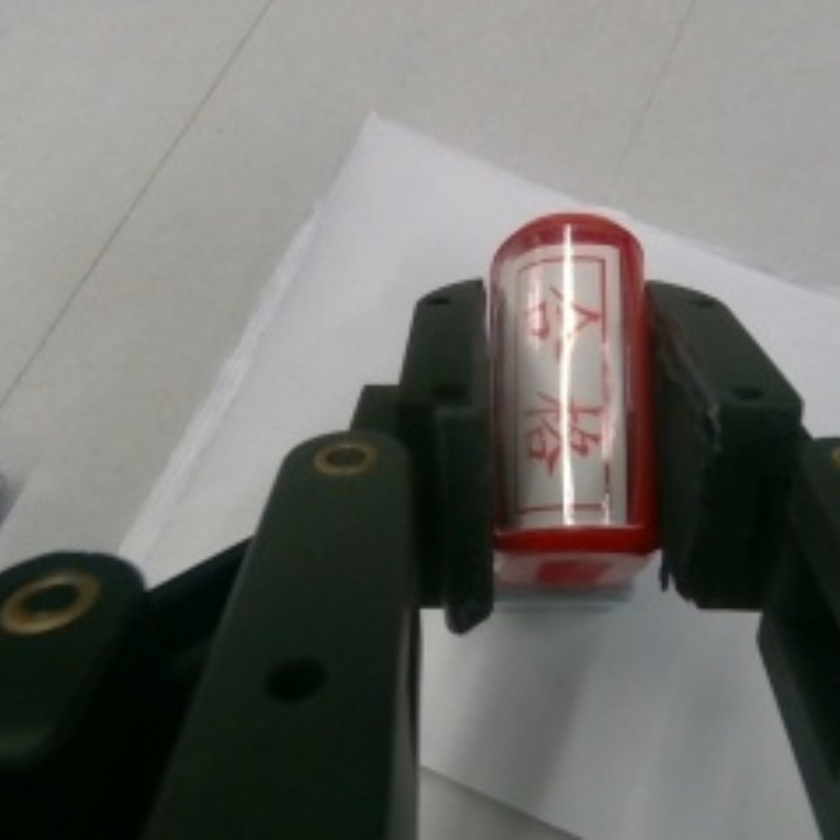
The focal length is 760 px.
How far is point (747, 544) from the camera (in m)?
0.09
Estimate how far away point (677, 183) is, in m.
0.16
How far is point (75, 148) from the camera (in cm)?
16.4
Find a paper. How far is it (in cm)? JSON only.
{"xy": [600, 715], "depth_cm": 12.7}
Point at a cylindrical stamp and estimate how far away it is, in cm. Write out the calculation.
Position in the image: (568, 334)
Edge pixels: (565, 214), (579, 585)
Size in pixels = sqrt((579 - 565)**2 + (585 - 214)**2) = 371 px
True size ~ 5.2 cm
Distance = focal length * true size / size in pixels = 760 * 5.2 / 371 = 10.7 cm
